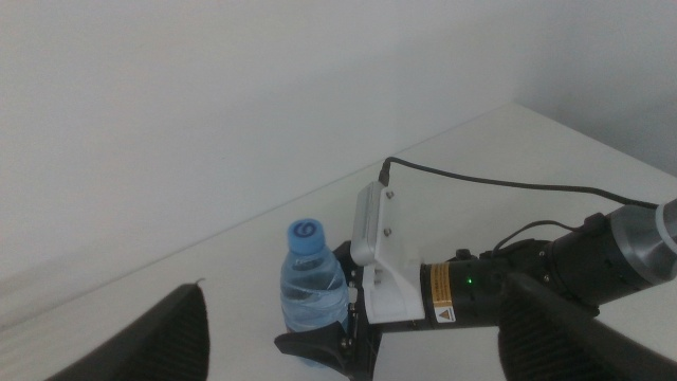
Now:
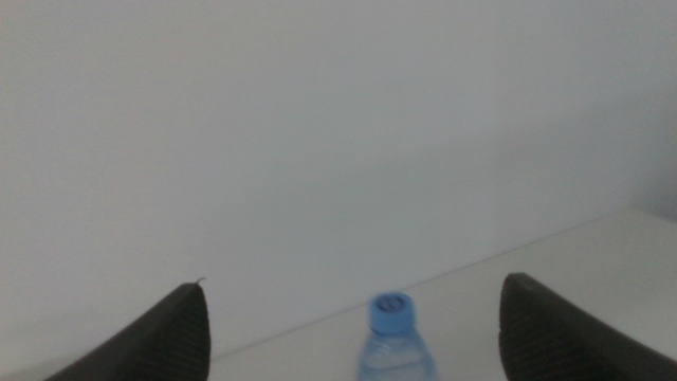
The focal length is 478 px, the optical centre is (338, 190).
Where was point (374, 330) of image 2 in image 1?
[293, 251]
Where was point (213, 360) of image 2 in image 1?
[151, 267]
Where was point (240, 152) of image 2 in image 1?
[153, 83]
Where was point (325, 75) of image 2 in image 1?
out of view
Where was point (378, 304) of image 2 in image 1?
[294, 230]
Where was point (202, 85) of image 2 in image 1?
[105, 19]
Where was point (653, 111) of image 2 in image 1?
[538, 13]
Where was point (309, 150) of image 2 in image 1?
[222, 75]
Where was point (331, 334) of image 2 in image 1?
[257, 235]
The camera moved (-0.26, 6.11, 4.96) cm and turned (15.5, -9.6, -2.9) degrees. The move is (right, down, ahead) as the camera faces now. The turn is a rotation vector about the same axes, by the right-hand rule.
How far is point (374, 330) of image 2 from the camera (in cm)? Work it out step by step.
Match in image 1: (293, 251)
Lens distortion: small
Without the rotation = (293, 251) rotated by (-15.5, 9.6, 2.9) degrees = (367, 390)
Parallax in y = 390 - 330 = 60 px
Pixels from centre = 390 - 190 = 200 px
Depth = (focal length * move down - pixels from centre * move ahead) / parallax = (478 * 6.11 - 200 * 4.96) / 60 = (2920.58 - 992) / 60 = 1928.58 / 60 = 32.1 cm
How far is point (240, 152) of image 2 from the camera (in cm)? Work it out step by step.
Match in image 1: (153, 83)
Lens distortion: small
Without the rotation = (153, 83) rotated by (-15.5, 9.6, 2.9) degrees = (246, 210)
Parallax in y = 210 - 152 = 58 px
Pixels from centre = 210 - 190 = 20 px
Depth = (focal length * move down - pixels from centre * move ahead) / parallax = (478 * 6.11 - 20 * 4.96) / 58 = (2920.58 - 99.2) / 58 = 2821.38 / 58 = 48.6 cm
